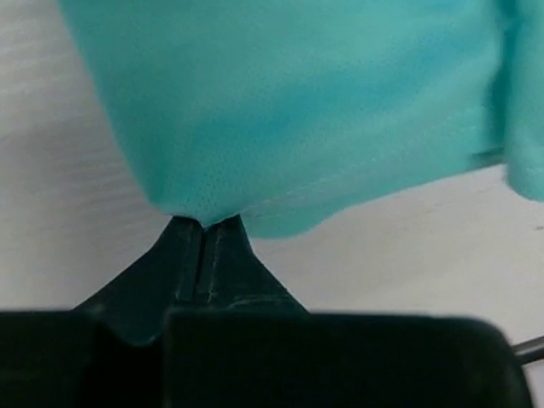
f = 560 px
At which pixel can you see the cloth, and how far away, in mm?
<327, 7>, 134 millimetres
